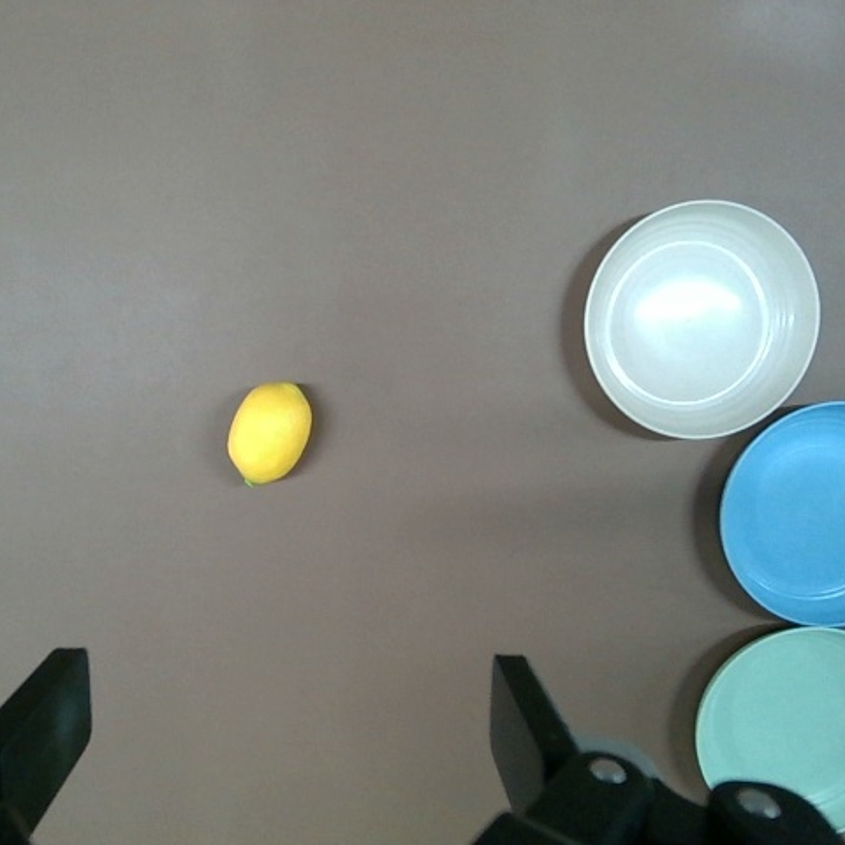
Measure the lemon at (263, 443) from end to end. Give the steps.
Actual size ≈ 8.6 cm
Edges: (246, 479), (293, 385)
Size in the image = √((293 − 246)² + (479 − 385)²) = 105 px
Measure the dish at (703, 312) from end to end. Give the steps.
Actual size ≈ 19.7 cm
Edges: (702, 201), (702, 437)
Size in the image = 437 − 201 = 236 px
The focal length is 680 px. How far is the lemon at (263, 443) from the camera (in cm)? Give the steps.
Depth = focal length × actual size ÷ size in the image = 680 × 8.6 ÷ 105 = 55.7 cm
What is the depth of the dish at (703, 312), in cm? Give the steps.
Depth = focal length × actual size ÷ size in the image = 680 × 19.7 ÷ 236 = 56.8 cm
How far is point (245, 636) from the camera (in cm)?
61.6
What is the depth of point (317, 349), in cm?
59.2
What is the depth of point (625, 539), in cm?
60.8
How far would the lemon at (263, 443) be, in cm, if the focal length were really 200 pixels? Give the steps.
Depth = focal length × actual size ÷ size in the image = 200 × 8.6 ÷ 105 = 16.4 cm
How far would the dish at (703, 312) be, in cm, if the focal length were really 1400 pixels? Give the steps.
Depth = focal length × actual size ÷ size in the image = 1400 × 19.7 ÷ 236 = 116.9 cm
